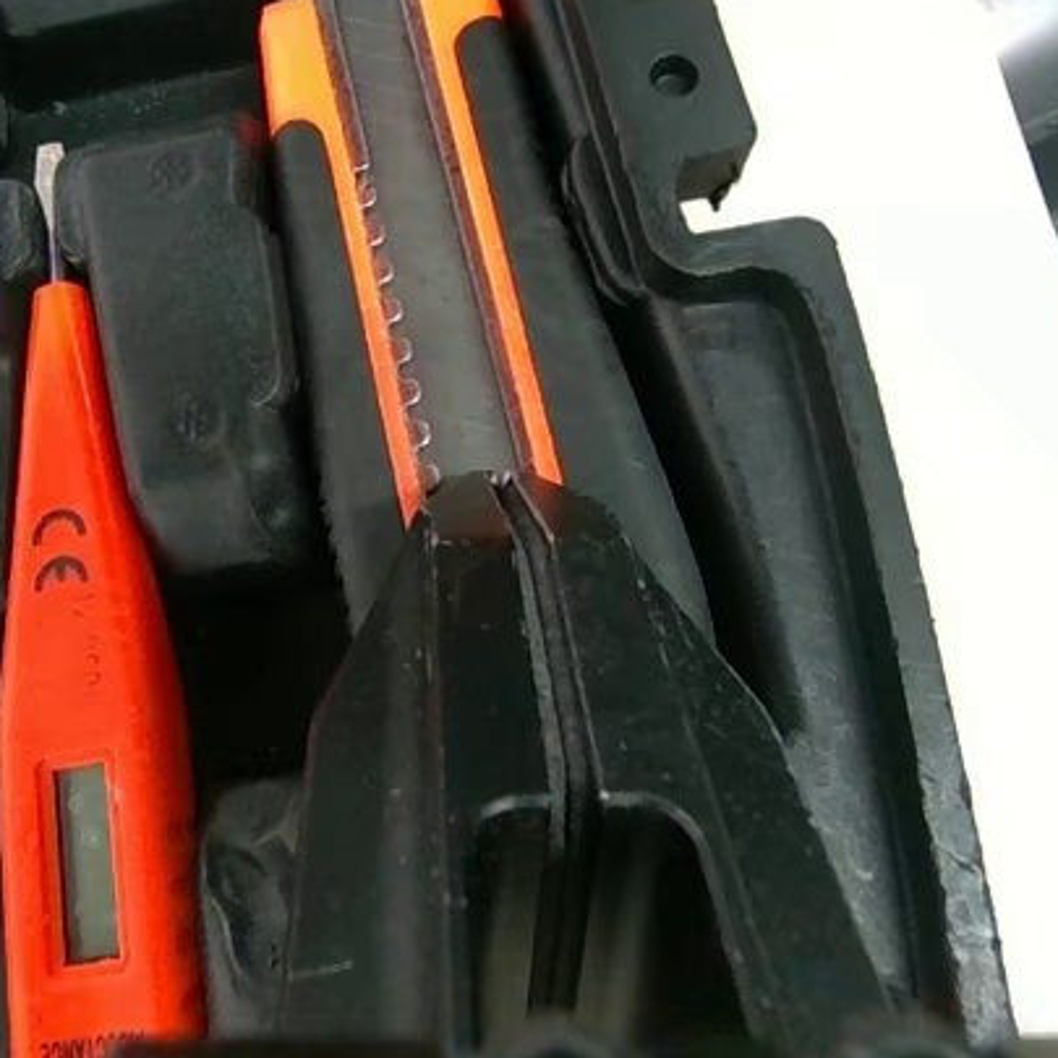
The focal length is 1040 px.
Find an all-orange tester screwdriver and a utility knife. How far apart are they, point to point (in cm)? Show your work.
All-orange tester screwdriver: pixel (82, 740), depth ≈ 9.9 cm
Utility knife: pixel (414, 322), depth ≈ 10.9 cm
Gap in the image plane ≈ 5.2 cm
Depth gap = 10.9 − 9.9 = 1.0 cm
Straight-line distance = √(gap in the image plane² + depth gap²) = √(5.2² + 1.0²) = 5.3 cm
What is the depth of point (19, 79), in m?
0.133
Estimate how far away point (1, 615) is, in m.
0.109
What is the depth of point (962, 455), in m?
0.119
